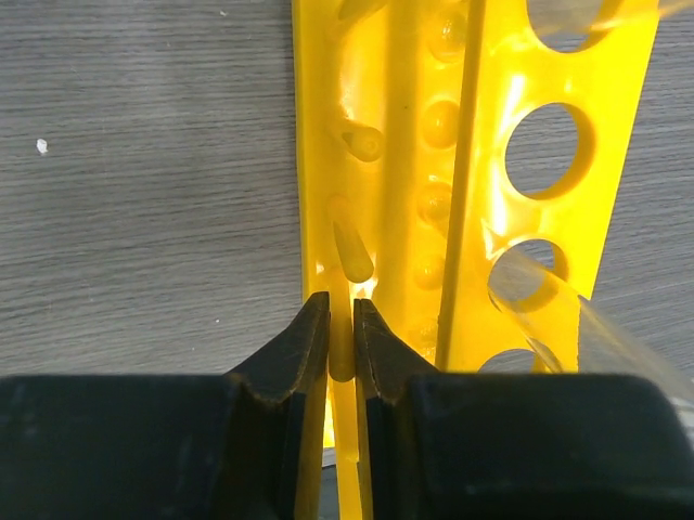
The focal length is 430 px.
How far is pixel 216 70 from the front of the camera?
159 mm

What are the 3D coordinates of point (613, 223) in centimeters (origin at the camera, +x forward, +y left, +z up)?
(23.4, -14.7, 2.0)

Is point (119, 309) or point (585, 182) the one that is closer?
point (585, 182)

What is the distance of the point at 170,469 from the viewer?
3.0 cm

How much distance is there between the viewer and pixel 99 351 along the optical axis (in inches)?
7.38

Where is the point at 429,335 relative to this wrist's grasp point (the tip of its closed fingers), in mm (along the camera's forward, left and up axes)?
(14, -34, -11)

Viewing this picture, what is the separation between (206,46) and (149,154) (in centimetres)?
4.6

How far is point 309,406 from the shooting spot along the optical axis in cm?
8.0

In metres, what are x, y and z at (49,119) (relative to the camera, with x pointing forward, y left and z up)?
(0.151, 0.108, 0.050)

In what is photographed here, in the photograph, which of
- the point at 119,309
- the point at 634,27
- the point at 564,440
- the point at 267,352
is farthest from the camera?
the point at 119,309

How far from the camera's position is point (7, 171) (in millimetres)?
154

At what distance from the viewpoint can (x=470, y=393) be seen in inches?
1.31

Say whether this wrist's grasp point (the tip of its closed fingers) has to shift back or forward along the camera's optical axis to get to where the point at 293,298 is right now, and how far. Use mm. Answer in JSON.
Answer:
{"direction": "forward", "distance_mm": 53}

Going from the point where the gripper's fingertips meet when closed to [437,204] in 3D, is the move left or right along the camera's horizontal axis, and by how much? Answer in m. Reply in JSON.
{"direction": "right", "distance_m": 0.034}

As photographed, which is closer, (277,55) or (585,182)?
(585,182)

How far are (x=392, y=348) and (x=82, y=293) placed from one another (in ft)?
0.48

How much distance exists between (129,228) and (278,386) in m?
0.13

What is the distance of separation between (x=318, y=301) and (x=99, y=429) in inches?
4.11

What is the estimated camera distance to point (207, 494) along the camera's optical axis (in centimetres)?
3.4

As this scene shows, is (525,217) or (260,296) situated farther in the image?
(260,296)

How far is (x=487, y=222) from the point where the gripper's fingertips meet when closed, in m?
0.06

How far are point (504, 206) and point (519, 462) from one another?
0.366 ft

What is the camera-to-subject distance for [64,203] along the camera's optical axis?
162mm

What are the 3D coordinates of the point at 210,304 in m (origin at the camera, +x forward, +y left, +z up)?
(0.193, 0.063, -0.021)

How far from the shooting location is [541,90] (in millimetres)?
122

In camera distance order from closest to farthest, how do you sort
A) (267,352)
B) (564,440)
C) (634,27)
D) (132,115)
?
(564,440)
(267,352)
(634,27)
(132,115)

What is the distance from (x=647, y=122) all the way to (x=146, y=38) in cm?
23.5
